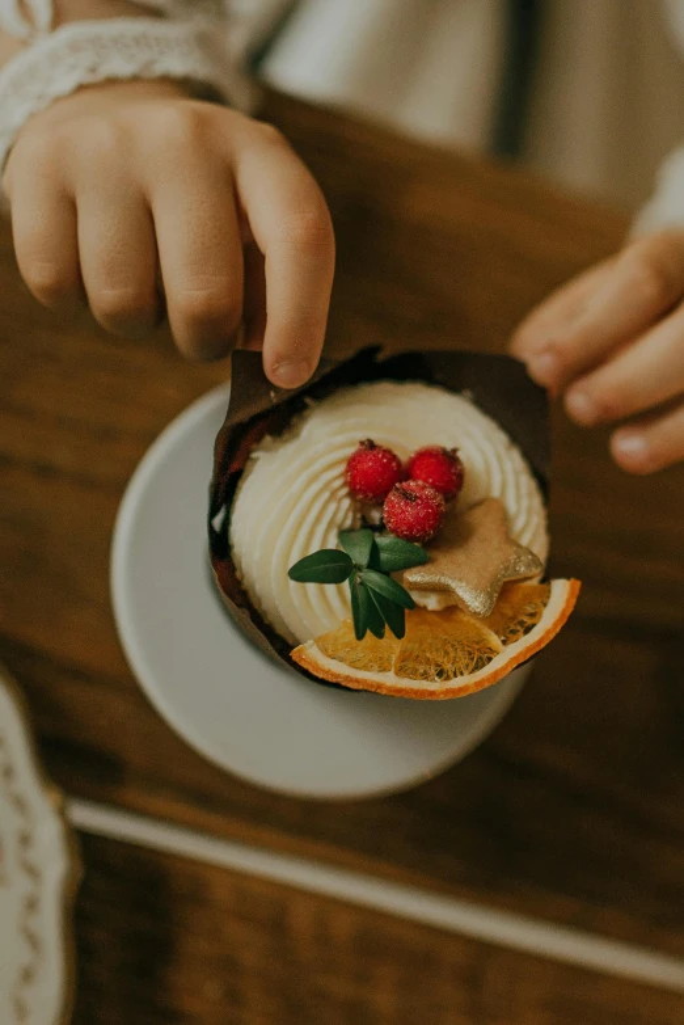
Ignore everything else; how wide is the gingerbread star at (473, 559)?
The gingerbread star at (473, 559): about 2.7 centimeters.
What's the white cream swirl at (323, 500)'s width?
Something like 7.2 centimeters.
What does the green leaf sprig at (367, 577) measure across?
Looks like 2.5 centimeters.
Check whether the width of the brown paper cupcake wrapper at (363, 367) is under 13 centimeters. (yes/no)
Yes.
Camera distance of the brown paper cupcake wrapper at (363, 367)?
33.3 centimeters.
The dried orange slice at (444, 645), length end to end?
Roughly 6.0 centimeters.
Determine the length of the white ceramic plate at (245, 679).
I'd guess 11.0 centimeters.
